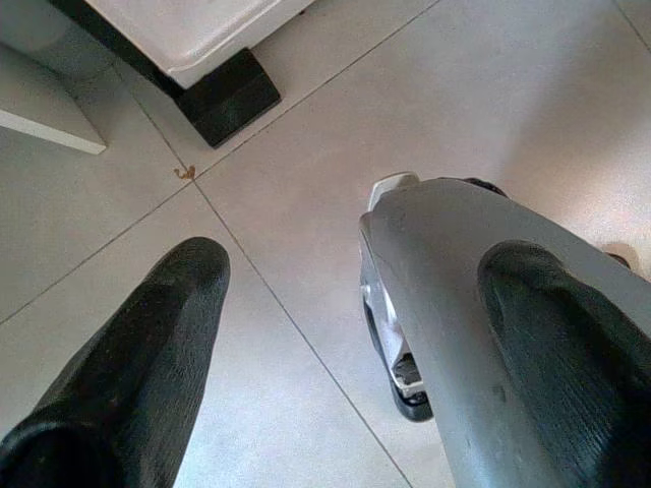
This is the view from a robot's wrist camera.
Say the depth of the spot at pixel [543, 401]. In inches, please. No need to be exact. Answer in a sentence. The distance between the lens and the spot at pixel [543, 401] is 3 inches.
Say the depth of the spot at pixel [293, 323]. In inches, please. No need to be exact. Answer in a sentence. The distance between the lens and the spot at pixel [293, 323] is 22 inches.
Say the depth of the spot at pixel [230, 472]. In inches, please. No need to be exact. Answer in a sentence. The distance between the lens and the spot at pixel [230, 472] is 22 inches.
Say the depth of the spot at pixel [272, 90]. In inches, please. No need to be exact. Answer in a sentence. The distance between the lens and the spot at pixel [272, 90] is 21 inches.
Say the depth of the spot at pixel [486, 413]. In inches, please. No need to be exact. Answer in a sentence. The distance between the lens and the spot at pixel [486, 413] is 4 inches.
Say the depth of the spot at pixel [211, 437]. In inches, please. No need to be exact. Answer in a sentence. The distance between the lens and the spot at pixel [211, 437] is 22 inches.
